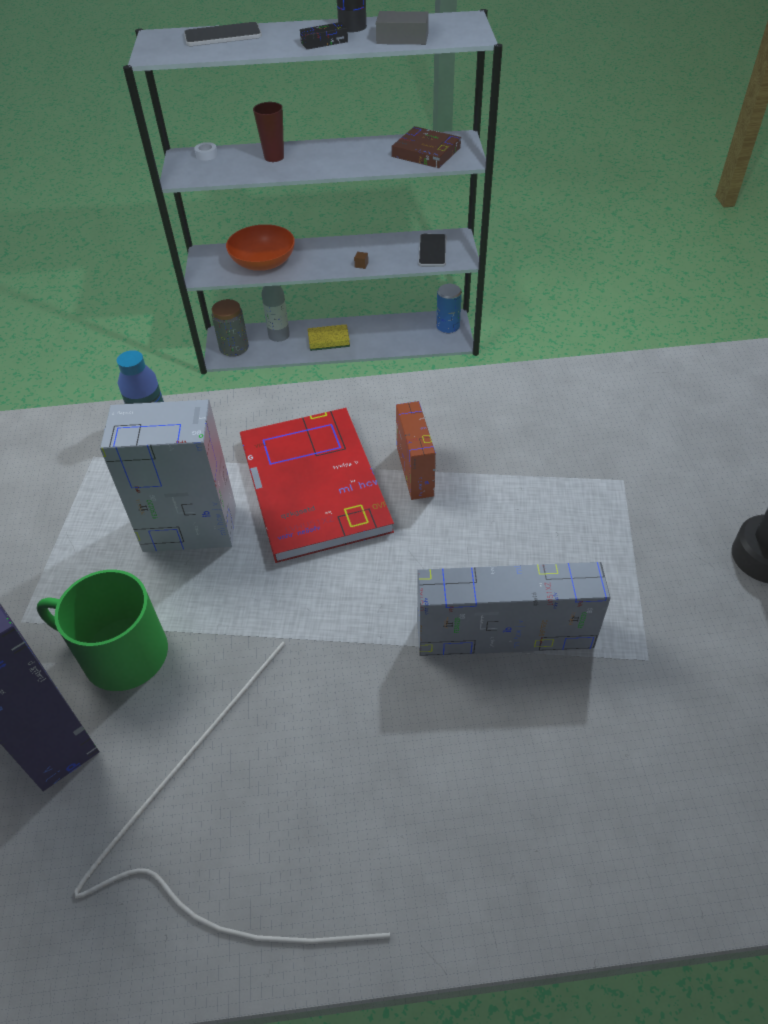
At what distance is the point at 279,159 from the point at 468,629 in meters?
1.477

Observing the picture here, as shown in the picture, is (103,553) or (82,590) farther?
(103,553)

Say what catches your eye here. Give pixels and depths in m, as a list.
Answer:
- book (314, 485): 0.933 m

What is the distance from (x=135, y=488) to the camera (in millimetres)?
819

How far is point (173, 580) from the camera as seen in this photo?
87.2cm

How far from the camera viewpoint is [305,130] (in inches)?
122.80

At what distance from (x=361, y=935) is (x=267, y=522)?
0.427 meters

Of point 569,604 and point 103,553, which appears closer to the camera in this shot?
point 569,604

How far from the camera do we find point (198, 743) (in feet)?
2.454

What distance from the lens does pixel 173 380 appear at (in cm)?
219.1

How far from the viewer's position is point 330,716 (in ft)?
2.513

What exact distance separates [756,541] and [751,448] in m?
0.180

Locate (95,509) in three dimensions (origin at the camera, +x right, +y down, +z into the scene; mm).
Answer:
(-332, -3, 941)

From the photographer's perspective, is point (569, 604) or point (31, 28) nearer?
point (569, 604)

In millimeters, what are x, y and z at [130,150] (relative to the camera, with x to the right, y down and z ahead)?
(-947, -1350, 3052)

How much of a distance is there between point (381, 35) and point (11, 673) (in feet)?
4.976

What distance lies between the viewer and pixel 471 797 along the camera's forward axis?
0.713 metres

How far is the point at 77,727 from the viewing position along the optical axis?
70.5 cm
